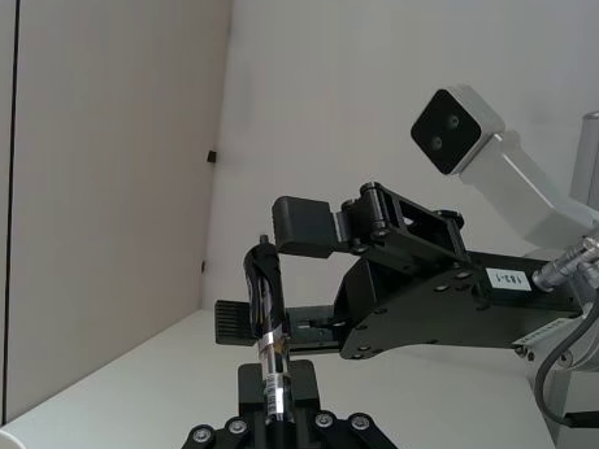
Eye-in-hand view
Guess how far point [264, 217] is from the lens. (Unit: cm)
roughly 83.1 cm
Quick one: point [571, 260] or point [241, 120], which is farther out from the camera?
point [241, 120]
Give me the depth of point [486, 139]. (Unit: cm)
roughly 30.9 cm
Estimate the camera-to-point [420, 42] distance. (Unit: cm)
roughly 74.2 cm
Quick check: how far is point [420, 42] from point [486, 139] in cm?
roughly 48.6 cm
